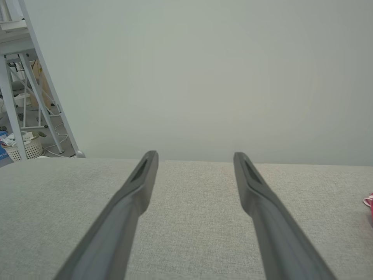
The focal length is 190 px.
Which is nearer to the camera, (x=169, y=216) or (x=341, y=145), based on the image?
(x=169, y=216)

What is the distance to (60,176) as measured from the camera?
0.436 m

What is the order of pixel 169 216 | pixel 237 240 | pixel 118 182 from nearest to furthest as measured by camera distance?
pixel 237 240 < pixel 169 216 < pixel 118 182

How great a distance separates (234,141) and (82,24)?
2.018 feet

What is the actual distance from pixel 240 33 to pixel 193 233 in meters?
0.478

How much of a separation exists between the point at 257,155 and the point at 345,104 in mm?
271

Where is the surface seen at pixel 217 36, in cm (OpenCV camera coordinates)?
(8.3, -27.7, 50.3)

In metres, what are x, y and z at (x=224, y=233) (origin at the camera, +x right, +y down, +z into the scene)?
(0.052, 0.126, 0.256)

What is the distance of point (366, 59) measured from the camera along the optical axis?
1.414 feet

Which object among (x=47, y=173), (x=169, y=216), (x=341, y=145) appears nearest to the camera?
(x=169, y=216)

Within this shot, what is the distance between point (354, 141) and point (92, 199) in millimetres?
669

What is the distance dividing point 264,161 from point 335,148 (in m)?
0.198

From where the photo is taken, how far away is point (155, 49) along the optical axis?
56.5 centimetres

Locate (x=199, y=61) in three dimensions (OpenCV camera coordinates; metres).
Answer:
(0.036, -0.224, 0.544)

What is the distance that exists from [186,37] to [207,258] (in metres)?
0.521

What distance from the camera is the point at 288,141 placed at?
566 millimetres

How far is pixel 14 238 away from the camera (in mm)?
284

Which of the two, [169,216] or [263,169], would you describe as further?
[263,169]

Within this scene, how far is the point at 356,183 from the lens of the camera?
33.0cm

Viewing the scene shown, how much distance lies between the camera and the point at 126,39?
0.580m

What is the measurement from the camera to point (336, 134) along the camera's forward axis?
0.520m

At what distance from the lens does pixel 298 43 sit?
45.7 cm

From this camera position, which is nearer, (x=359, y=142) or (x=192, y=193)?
(x=192, y=193)
